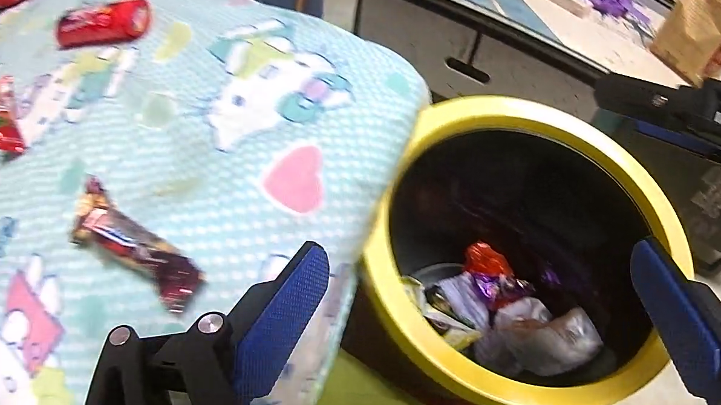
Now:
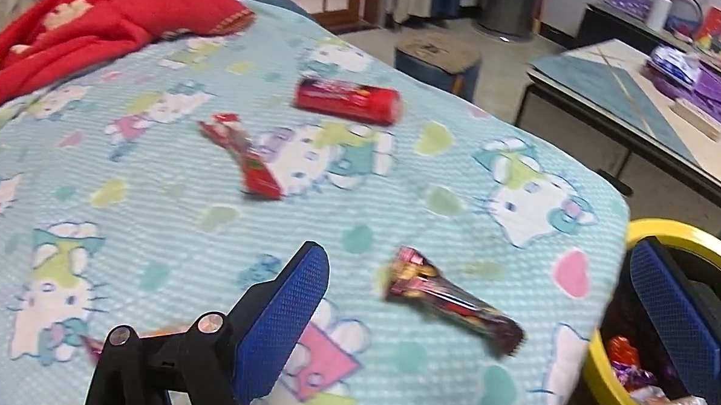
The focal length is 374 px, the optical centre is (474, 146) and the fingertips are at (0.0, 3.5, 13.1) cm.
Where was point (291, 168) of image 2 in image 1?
[38, 116]
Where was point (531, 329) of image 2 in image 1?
[225, 267]
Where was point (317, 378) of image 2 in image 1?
[36, 349]
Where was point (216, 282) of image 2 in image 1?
out of view
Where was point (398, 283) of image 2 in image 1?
[78, 222]
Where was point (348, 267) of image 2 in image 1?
[58, 212]
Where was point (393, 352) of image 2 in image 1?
[79, 311]
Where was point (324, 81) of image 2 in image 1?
[78, 11]
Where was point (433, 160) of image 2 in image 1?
[167, 65]
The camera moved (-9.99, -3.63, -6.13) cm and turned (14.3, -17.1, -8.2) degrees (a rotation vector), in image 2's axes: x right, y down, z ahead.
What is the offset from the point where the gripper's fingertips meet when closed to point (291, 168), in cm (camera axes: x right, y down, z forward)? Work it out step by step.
In image 1: (38, 116)
Lens distortion: too large to triangulate
Estimated depth ≈ 25.4 cm
Right of the camera ≈ -13.6 cm
Down from the camera ≈ 1.7 cm
Offset = (right, down, depth) - fingertips = (-13.6, 1.7, 25.4) - (0.0, 3.5, 13.1) = (-13.6, -1.8, 12.3) cm
Between the fingers? no
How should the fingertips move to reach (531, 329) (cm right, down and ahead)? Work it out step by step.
In image 1: (225, 267)
Lens distortion: too large to triangulate
Estimated depth ≈ 18.8 cm
Right of the camera ≈ 3.2 cm
Down from the camera ≈ 10.2 cm
Offset = (right, down, depth) - fingertips = (3.2, 10.2, 18.8) - (0.0, 3.5, 13.1) = (3.2, 6.7, 5.7) cm
Between the fingers? no
